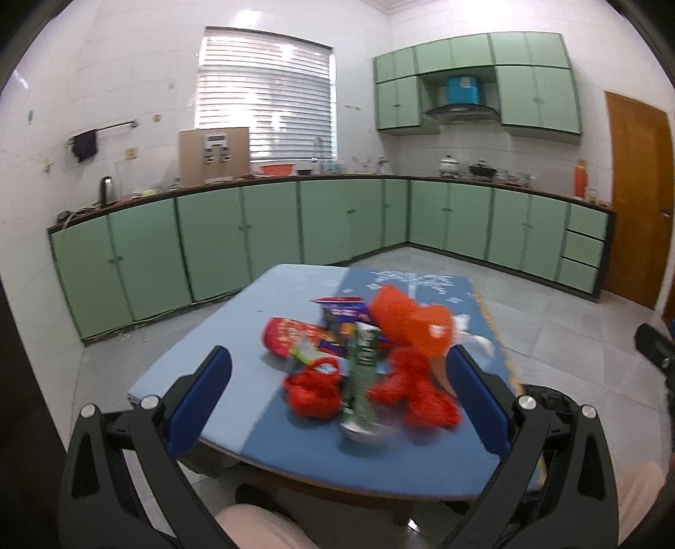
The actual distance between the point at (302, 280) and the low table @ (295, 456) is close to 0.48 m.
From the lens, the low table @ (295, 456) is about 0.22 m away.
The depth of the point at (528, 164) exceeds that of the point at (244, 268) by 0.26 m.
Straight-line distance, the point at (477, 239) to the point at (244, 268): 2.07 m.
